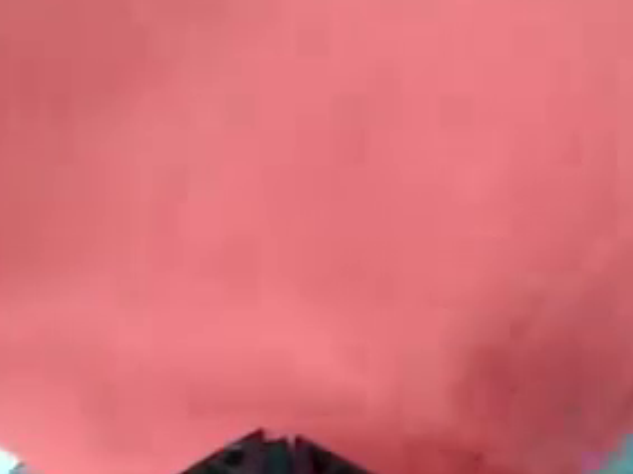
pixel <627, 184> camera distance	16 centimeters
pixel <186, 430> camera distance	19 centimeters
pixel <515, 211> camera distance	17 centimeters
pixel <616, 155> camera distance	16 centimeters
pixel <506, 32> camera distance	16 centimeters
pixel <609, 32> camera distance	15 centimeters
